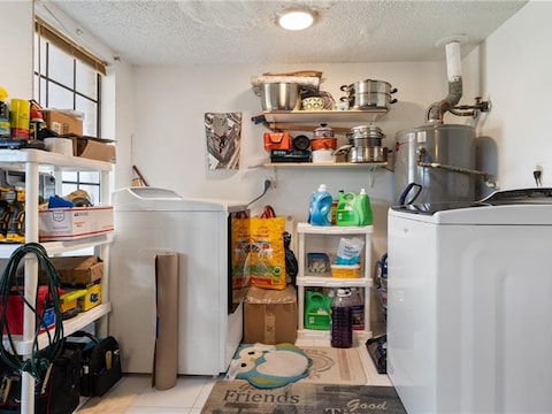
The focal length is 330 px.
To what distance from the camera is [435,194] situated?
2.13 metres

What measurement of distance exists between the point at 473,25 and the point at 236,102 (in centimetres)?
182

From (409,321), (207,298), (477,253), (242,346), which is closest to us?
(477,253)

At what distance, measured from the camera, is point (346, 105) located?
253 centimetres

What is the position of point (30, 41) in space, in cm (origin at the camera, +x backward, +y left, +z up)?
(-179, 128, 86)

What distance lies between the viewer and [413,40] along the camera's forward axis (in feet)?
7.59

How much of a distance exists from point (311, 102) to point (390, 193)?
0.99 m

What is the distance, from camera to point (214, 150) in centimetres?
284

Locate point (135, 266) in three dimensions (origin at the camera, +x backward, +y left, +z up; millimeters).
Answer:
(-1913, 794, -336)

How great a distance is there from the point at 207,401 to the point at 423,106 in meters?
2.60

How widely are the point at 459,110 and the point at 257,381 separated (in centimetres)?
233

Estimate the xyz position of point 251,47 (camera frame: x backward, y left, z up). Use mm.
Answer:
(-2497, 181, 1205)

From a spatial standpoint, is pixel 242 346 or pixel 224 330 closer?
pixel 224 330

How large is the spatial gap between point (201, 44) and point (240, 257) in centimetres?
159

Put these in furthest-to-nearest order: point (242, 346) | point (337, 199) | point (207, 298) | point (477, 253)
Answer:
point (337, 199), point (242, 346), point (207, 298), point (477, 253)

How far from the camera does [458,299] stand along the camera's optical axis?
3.71 feet

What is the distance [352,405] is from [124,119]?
104 inches

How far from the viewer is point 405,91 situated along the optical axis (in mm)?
2683

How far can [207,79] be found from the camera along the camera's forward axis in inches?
113

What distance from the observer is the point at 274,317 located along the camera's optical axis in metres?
2.30

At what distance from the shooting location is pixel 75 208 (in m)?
1.52

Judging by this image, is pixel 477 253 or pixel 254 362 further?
pixel 254 362

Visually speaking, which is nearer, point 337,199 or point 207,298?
point 207,298
